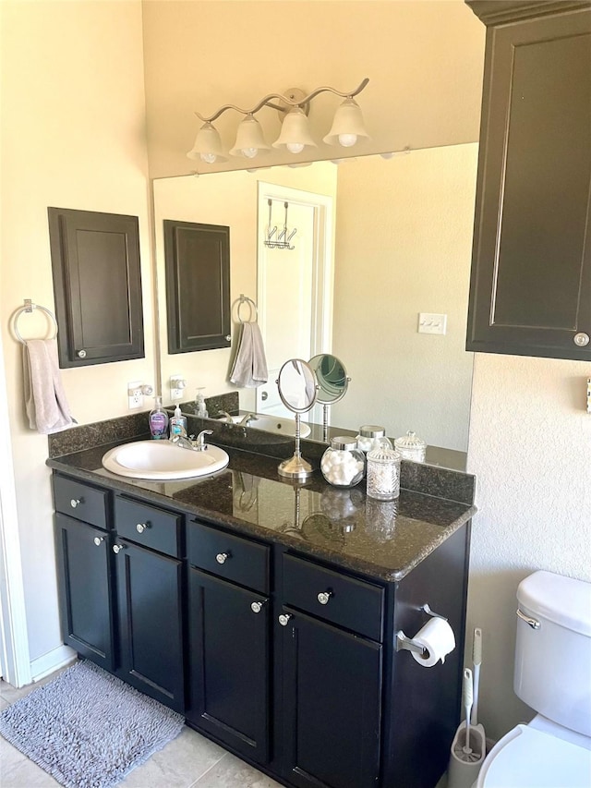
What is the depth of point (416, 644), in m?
1.550
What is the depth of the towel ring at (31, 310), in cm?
218.2
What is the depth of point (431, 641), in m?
1.530
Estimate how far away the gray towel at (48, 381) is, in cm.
219.9
